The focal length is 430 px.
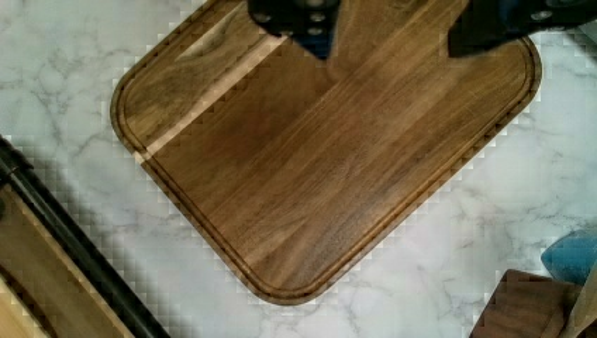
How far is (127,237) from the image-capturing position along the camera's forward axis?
458mm

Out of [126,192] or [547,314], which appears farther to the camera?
[126,192]

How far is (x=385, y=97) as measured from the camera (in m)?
0.454

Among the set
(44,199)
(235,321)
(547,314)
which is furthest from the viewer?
(235,321)

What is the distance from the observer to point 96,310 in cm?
41.0

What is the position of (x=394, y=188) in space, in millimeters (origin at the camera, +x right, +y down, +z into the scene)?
(91, 24, 440)

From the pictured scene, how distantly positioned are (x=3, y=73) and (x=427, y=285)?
20.71 inches

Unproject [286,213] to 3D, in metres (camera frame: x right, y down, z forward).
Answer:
(-0.019, 0.050, 0.441)

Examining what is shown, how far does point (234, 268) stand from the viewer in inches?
17.11

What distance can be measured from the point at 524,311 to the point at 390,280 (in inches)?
4.86

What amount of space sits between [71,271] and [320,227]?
24.2cm

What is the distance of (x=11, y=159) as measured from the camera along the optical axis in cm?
39.3

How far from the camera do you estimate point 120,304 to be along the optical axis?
1.186 feet

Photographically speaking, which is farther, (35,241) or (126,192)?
(126,192)

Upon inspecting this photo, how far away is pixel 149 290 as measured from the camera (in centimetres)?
44.9

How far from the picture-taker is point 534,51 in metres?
0.462

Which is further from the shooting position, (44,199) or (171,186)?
(171,186)

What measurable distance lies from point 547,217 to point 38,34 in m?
0.598

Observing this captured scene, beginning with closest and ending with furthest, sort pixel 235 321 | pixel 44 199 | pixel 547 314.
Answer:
pixel 547 314, pixel 44 199, pixel 235 321

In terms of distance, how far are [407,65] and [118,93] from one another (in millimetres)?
314

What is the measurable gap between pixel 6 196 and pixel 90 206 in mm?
81

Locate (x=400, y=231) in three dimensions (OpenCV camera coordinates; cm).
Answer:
(9.9, 6.9, 44.8)

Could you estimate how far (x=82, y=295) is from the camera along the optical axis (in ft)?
1.349
